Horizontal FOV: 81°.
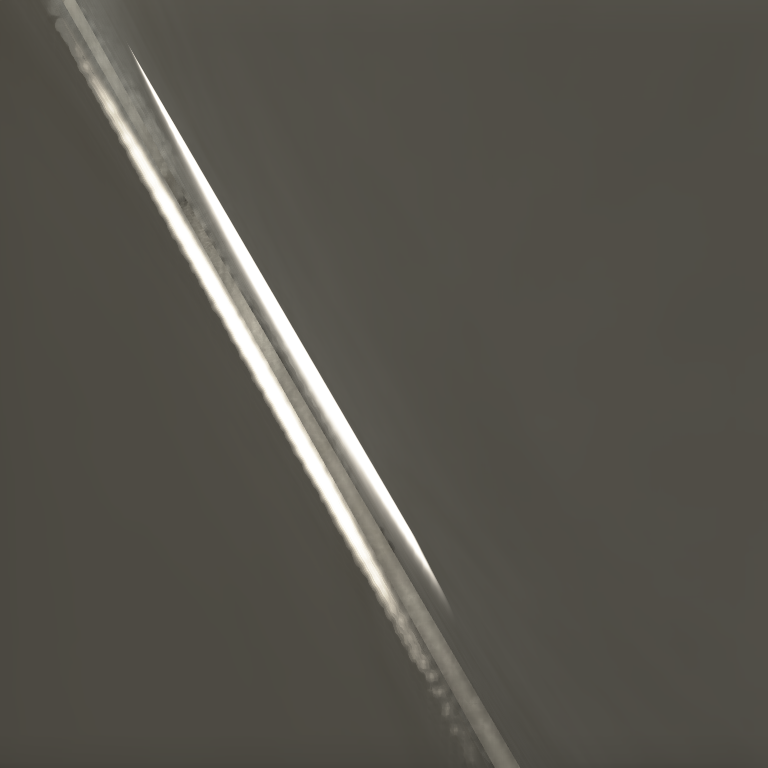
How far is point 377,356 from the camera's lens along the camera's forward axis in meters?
0.33

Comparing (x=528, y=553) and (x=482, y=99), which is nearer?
(x=482, y=99)

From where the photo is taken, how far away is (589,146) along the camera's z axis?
0.08 m

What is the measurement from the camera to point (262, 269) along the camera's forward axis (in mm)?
830

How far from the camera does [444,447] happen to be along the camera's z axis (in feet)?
0.95

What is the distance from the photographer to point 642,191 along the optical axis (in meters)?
0.08

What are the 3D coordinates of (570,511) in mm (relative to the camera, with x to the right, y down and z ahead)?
(70, 48, 167)

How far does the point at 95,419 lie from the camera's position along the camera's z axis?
8.0 centimetres

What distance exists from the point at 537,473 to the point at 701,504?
0.248 ft

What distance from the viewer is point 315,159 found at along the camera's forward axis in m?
0.23

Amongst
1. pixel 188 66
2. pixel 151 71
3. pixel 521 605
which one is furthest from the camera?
pixel 151 71

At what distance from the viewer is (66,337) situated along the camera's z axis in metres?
0.09

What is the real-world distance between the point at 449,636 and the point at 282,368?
2.51 metres

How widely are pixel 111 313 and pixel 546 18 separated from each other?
12.3 centimetres

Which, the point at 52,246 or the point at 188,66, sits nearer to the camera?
the point at 52,246

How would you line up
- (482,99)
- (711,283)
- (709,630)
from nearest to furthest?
(711,283)
(482,99)
(709,630)

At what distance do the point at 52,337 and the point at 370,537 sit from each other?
286.2 cm

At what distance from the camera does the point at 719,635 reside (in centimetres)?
12.2

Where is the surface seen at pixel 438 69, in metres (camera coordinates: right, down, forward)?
(0.013, -0.075, 0.107)

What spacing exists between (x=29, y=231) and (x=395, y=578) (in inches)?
109.53

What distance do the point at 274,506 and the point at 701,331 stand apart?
0.18m

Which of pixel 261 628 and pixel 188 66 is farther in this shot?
pixel 188 66

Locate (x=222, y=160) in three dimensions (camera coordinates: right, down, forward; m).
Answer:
(-0.198, -0.274, 0.549)
